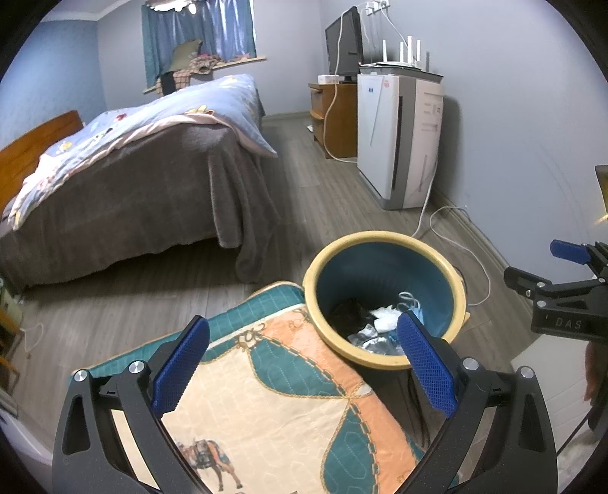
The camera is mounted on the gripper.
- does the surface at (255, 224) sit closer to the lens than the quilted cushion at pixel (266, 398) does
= nope
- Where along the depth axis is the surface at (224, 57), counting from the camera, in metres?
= 2.048
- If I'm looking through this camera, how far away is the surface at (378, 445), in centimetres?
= 19.0
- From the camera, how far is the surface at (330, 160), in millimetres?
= 1417
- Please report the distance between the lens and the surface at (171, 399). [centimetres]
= 6.2
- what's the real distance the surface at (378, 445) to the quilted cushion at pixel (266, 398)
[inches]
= 6.0
